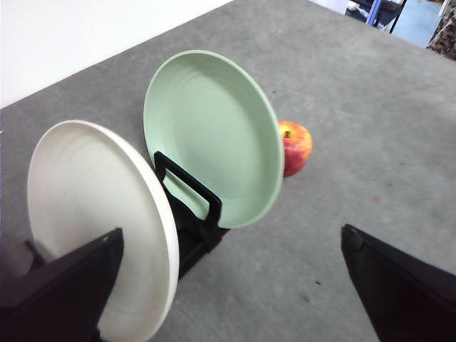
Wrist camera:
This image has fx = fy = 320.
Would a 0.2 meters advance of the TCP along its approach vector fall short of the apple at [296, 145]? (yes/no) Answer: yes
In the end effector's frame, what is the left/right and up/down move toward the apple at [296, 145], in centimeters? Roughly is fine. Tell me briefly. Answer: You'd move 8 centimeters right and 5 centimeters down.
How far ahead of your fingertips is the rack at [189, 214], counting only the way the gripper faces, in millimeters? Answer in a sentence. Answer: The remaining forward travel before the fingers are even with the rack at [189, 214] is 239 millimeters.
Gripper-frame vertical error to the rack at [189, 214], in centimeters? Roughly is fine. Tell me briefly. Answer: The gripper should go 12 centimeters down.
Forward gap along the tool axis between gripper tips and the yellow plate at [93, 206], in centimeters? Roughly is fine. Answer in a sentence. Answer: Along where the gripper points, the separation between its tips and the yellow plate at [93, 206] is 17 centimeters.
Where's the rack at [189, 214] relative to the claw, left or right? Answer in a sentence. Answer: To center on the rack at [189, 214], the arm must translate left.
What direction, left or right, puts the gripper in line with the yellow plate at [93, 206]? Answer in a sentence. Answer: In this image, the yellow plate at [93, 206] sits on the gripper's left.
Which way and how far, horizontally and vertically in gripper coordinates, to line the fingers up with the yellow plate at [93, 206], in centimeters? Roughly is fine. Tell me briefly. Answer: Move 14 centimeters left and 7 centimeters down.
